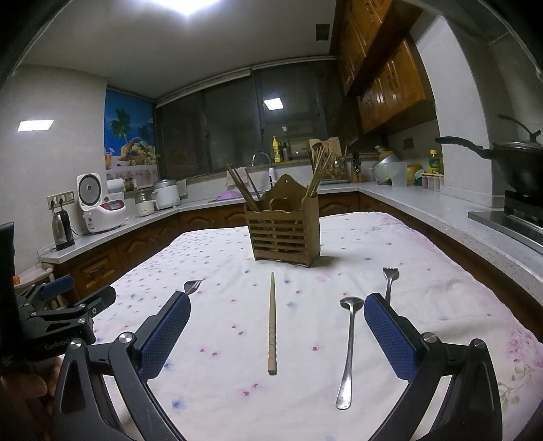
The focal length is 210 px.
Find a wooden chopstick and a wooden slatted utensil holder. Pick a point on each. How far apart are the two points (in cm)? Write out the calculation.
Wooden chopstick: at (272, 343), depth ≈ 22.1 cm
Wooden slatted utensil holder: at (283, 231), depth ≈ 42.1 cm
Difference across the image ≈ 13.3 cm
Depth difference = 42.1 - 22.1 = 20.0 cm
Total distance = √(difference across the image² + depth difference²) = √(13.3² + 20.0²) = 24.0 cm
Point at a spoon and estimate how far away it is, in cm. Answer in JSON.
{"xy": [353, 304], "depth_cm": 26.7}
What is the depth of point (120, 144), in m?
1.573
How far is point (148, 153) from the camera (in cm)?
203.9
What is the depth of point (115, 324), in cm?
25.3
